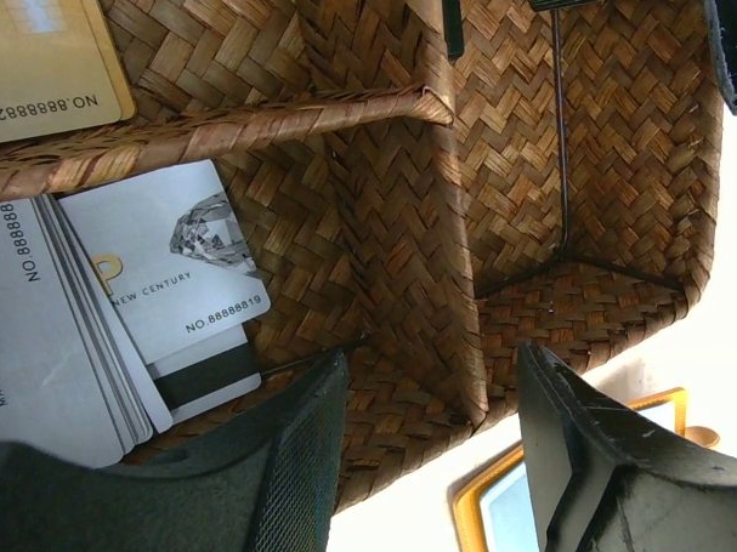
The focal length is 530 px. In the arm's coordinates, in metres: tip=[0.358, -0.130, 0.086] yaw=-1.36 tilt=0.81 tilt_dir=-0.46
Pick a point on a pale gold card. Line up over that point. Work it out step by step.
Pale gold card: pixel (13, 79)
Going straight down, the gripper lands at: (342, 300)
Gap right in the image ~ -0.089 m
Gap up in the image ~ 0.074 m
Image right, in the arm's axes = (cos(yaw), sin(yaw)) = (cos(-1.36), sin(-1.36)) = (0.209, -0.978)
Image up, in the arm's axes = (-sin(yaw), cos(yaw)) = (0.978, 0.209)
Move = gap right * image right + gap up * image up = -0.089 * (0.209, -0.978) + 0.074 * (0.978, 0.209) = (0.054, 0.103) m
Target = tip + move = (0.358, -0.130) + (0.054, 0.103) = (0.412, -0.027) m
Distance to move = sqrt(0.054**2 + 0.103**2) = 0.116 m
Lined up before moving (within 0.02 m)? 0.116 >= 0.02, so no
